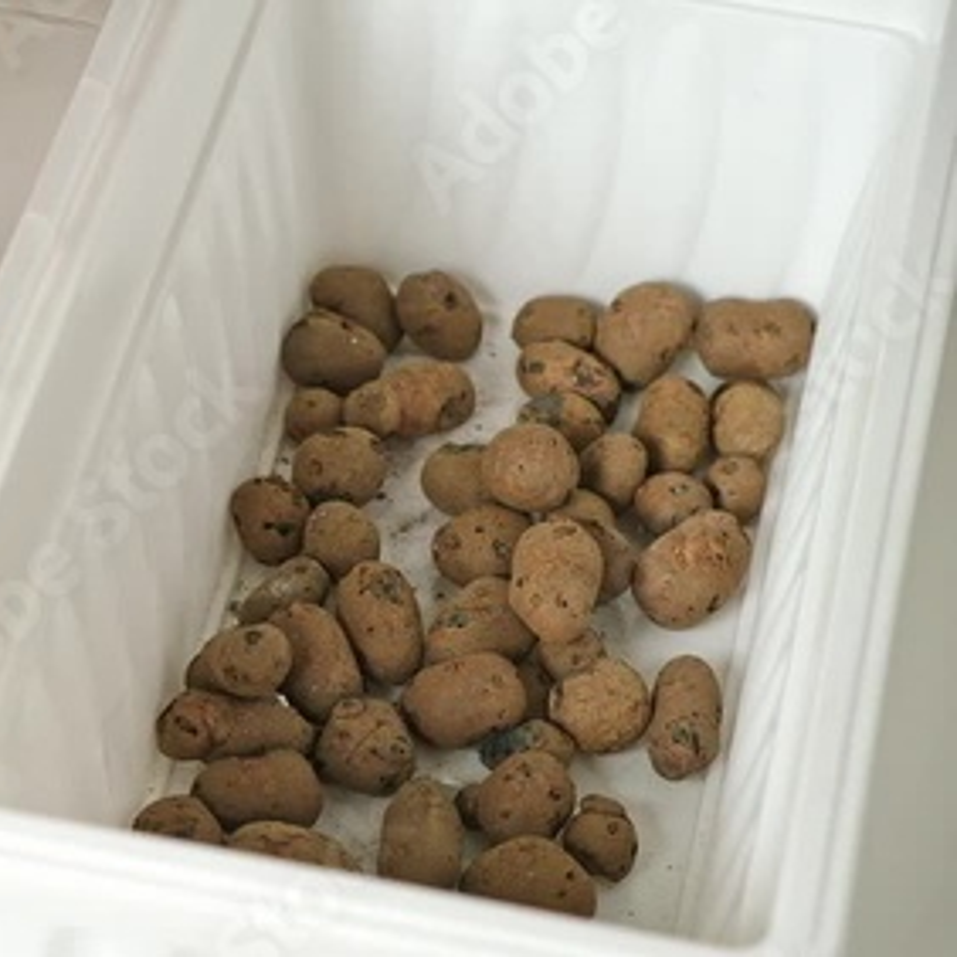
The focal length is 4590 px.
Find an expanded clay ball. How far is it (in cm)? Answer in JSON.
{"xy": [229, 727], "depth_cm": 76.5}
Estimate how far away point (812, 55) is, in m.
0.808
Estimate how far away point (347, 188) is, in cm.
84.5
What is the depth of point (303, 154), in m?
0.833
